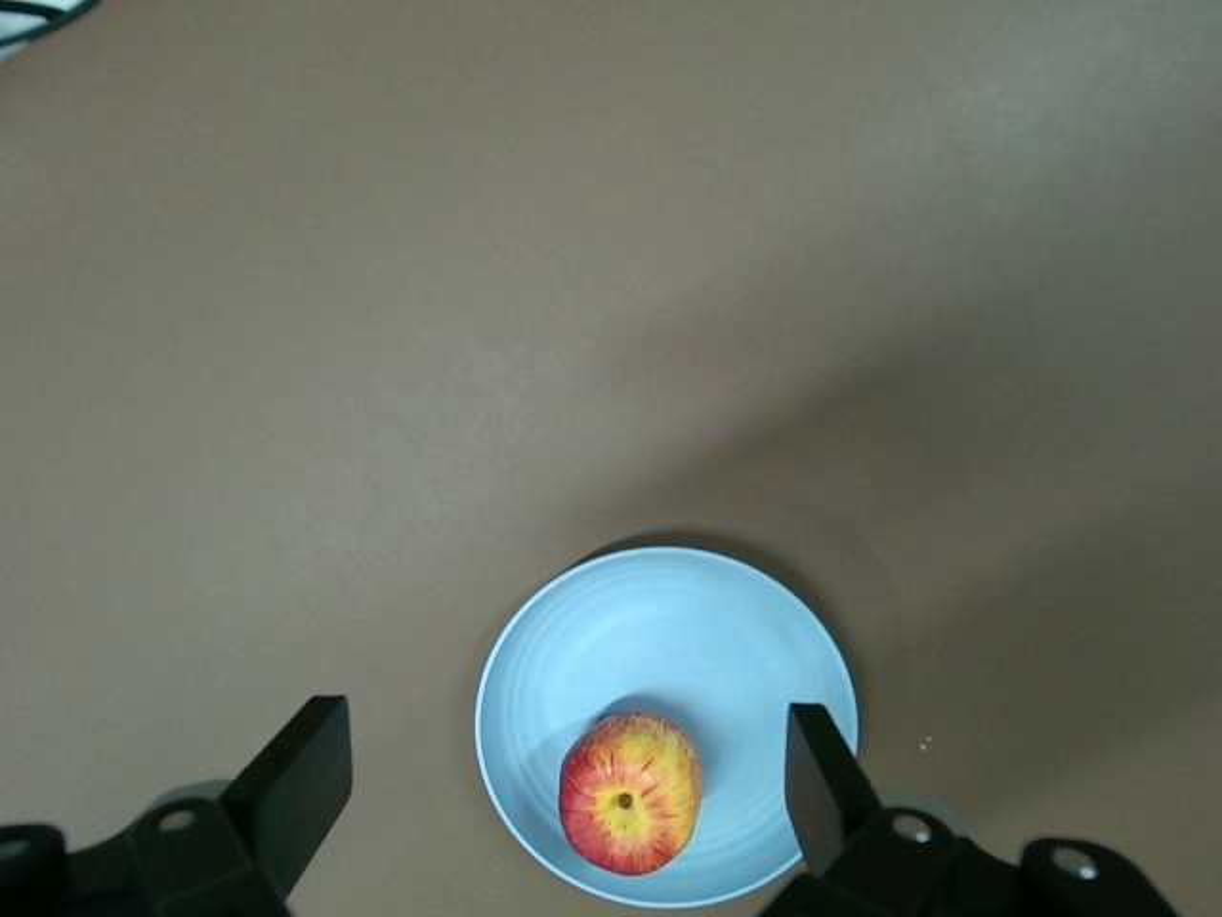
the apple span across:
6.7cm
the blue plate camera range:
39.7cm
the apple observed depth:
34.9cm
the blue plate at x=684, y=635 to the apple at x=631, y=774 dist:
7.9cm
